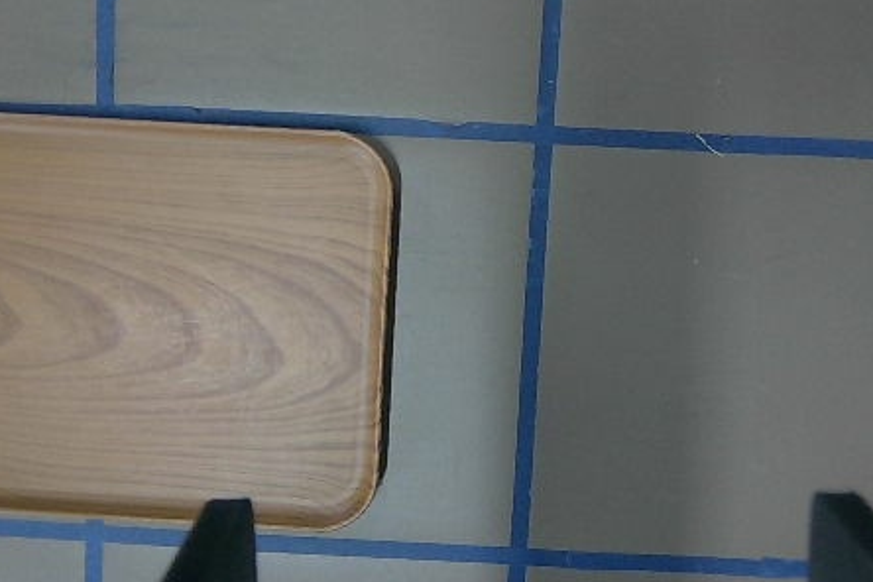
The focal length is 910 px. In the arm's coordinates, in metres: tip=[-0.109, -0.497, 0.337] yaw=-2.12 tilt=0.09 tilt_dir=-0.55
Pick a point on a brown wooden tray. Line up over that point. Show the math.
Brown wooden tray: pixel (103, 317)
Spot straight below the gripper: (483, 278)
Offset right in the image ≈ -0.215 m
Offset up in the image ≈ -0.017 m
Image right, in the arm's axes = (cos(yaw), sin(yaw)) = (cos(-2.12), sin(-2.12)) = (-0.522, -0.853)
Image up, in the arm's axes = (-sin(yaw), cos(yaw)) = (0.853, -0.522)
Move = offset right × image right + offset up × image up = -0.215 × (-0.522, -0.853) + (-0.017) × (0.853, -0.522) = (0.098, 0.192) m
Target = tip + move = (-0.109, -0.497) + (0.098, 0.192) = (-0.011, -0.305) m
Distance to move = √(0.098² + 0.192²) = 0.216 m
Already lined up (within 0.02 m)? 0.216 ≥ 0.02, so no
